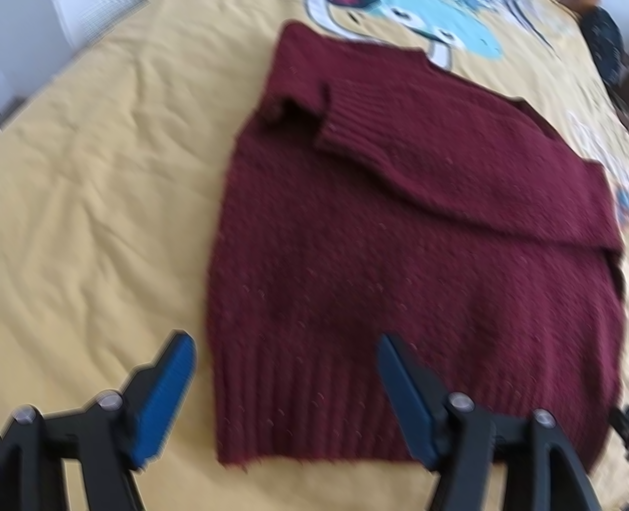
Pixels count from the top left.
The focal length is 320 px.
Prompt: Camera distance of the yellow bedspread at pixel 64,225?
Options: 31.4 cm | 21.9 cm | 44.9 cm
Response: 21.9 cm

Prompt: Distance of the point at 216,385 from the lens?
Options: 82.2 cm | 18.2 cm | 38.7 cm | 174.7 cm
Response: 18.2 cm

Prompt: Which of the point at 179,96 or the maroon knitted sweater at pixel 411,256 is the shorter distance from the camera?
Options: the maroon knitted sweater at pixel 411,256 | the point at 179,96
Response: the maroon knitted sweater at pixel 411,256

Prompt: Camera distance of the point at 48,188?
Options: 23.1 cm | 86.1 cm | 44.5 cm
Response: 23.1 cm

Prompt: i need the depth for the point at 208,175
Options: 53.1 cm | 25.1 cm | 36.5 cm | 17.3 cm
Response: 25.1 cm

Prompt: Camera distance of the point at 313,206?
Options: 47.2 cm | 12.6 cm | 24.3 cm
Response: 24.3 cm

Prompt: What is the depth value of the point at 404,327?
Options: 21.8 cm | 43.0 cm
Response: 21.8 cm

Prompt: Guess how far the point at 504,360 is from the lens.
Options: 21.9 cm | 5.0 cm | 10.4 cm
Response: 21.9 cm

